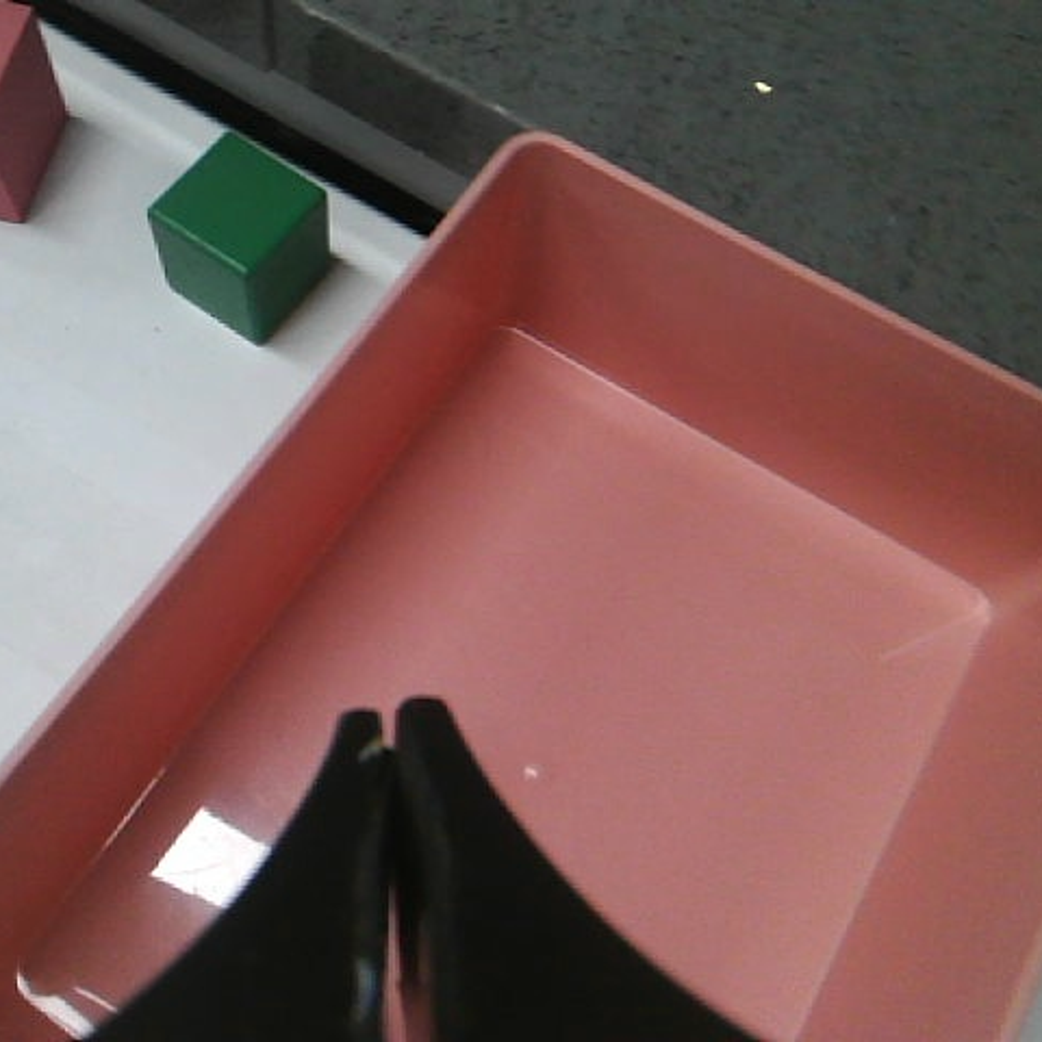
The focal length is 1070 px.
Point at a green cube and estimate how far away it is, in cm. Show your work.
Pixel: (237, 226)
Edges: (178, 178), (308, 290)
Span in pixels = √((308 - 178)² + (290 - 178)²) = 172 px
True span ≈ 6.5 cm
Depth = focal length × true span / span in pixels = 1070 × 6.5 / 172 = 40.4 cm
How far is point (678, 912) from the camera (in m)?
0.352
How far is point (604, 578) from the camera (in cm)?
39.5
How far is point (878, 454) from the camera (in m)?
0.370
